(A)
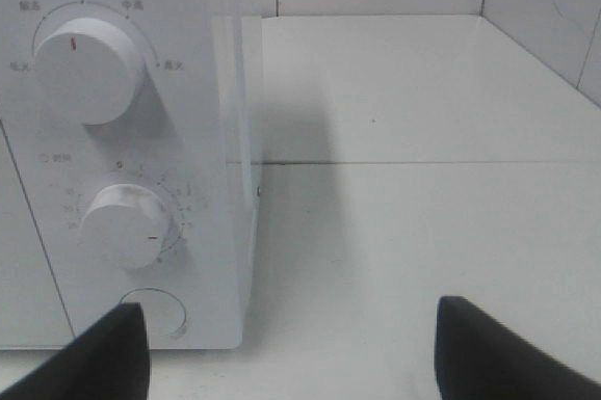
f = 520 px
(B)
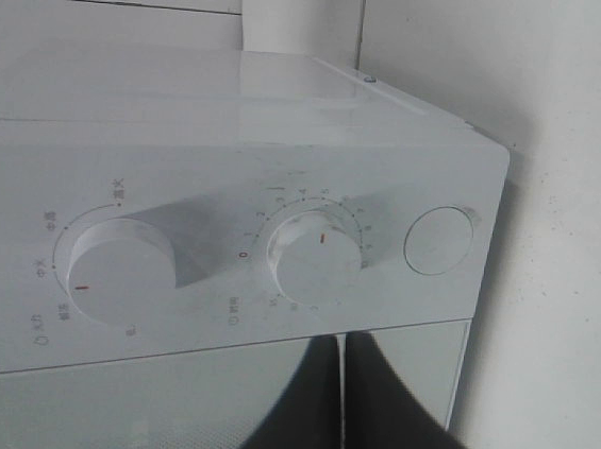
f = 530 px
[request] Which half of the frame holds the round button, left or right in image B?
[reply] right
